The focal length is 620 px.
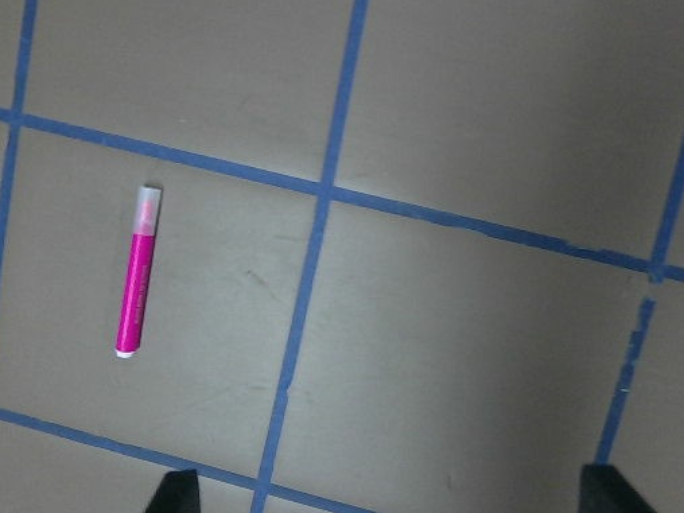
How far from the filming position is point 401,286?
443 mm

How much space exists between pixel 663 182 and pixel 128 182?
37.0 centimetres

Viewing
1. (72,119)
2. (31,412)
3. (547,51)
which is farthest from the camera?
(31,412)

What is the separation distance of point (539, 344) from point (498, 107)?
6.59 inches

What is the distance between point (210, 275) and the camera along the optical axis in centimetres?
45.5

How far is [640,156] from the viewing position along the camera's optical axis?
41.3 centimetres

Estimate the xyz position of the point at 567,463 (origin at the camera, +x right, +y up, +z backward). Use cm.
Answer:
(16.4, -15.1, -45.4)

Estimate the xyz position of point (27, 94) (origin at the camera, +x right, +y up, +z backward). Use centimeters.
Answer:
(-22.7, 11.7, -44.8)

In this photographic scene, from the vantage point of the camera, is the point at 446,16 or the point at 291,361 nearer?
the point at 446,16

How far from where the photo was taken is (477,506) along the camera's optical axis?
1.531ft

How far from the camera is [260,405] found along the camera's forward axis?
46.9 cm

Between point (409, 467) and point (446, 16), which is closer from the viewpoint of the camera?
point (446, 16)

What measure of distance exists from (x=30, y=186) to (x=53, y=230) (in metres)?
0.036

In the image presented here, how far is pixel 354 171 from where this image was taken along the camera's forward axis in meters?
0.432

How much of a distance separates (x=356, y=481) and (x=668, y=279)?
266 millimetres

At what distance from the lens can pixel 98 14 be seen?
1.420 ft

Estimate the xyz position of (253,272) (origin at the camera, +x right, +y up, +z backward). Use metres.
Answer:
(-0.064, -0.012, -0.451)

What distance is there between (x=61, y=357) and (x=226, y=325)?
0.135m

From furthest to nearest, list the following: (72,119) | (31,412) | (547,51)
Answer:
(31,412)
(72,119)
(547,51)

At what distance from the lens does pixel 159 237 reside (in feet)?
1.489

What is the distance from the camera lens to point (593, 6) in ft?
1.313

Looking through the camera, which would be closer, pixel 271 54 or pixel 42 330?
pixel 271 54

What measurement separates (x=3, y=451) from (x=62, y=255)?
0.571ft
